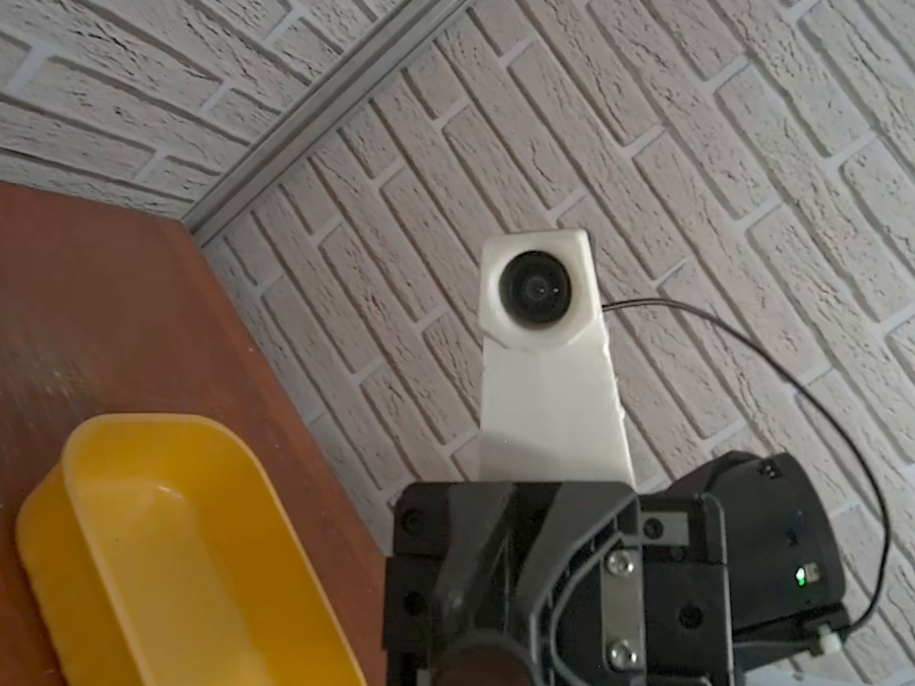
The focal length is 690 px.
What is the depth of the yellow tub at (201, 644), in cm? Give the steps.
Physical span ≈ 16.4 cm
Edge pixels: (69, 685), (315, 574)
Apparent span = √((315 - 69)² + (685 - 574)²) = 270 px
Distance from the camera = focal length × physical span / apparent span = 690 × 16.4 / 270 = 41.9 cm
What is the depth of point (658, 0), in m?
0.675
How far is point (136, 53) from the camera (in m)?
0.561
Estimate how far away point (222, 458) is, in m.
0.507
